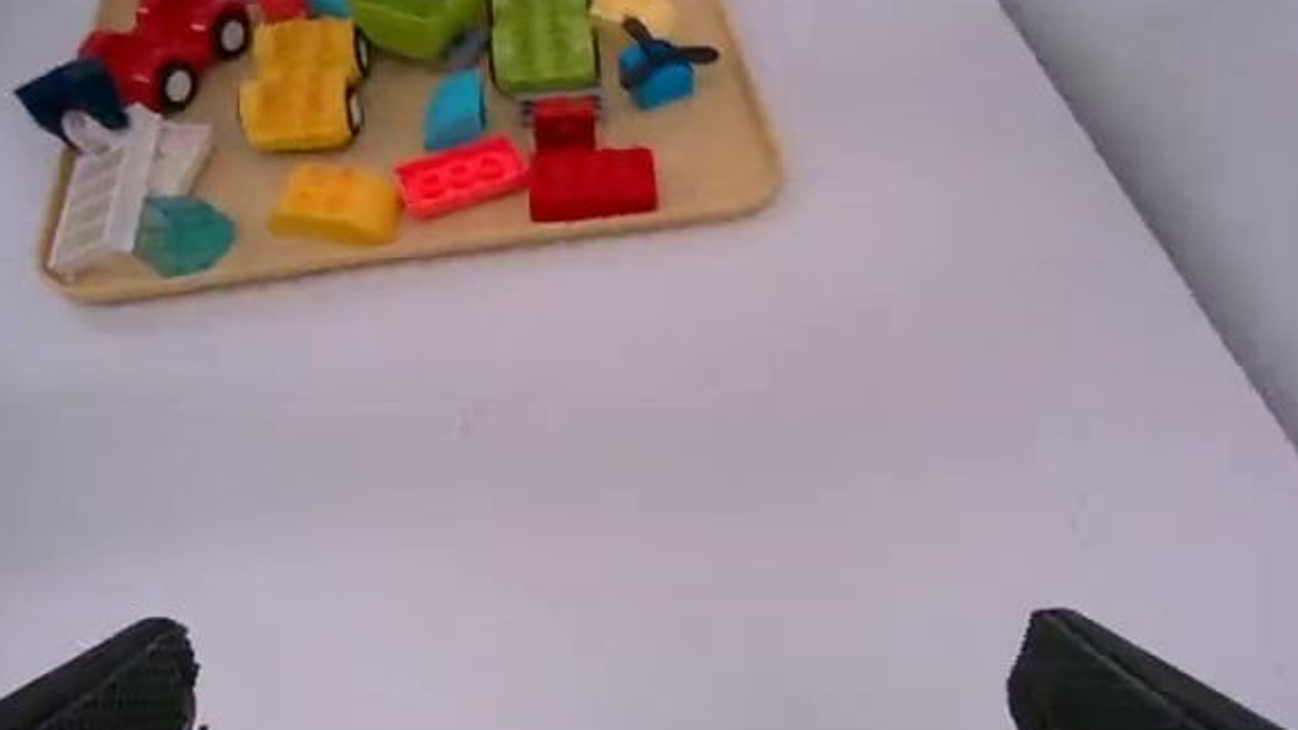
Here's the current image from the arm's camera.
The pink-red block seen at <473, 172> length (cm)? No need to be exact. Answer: 6 centimetres
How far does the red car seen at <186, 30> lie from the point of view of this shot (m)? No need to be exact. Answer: 0.50 metres
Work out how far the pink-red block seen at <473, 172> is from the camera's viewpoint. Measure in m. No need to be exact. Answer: 0.46 metres
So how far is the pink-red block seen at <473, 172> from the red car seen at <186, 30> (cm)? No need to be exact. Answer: 20 centimetres
